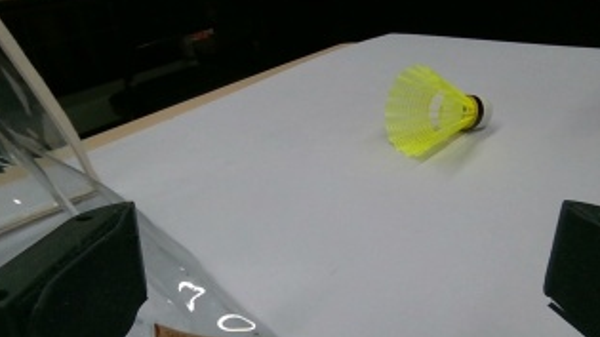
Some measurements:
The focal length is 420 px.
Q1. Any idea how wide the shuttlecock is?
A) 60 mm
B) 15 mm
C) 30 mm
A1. A

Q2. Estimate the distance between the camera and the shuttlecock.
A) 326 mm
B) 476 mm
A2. A

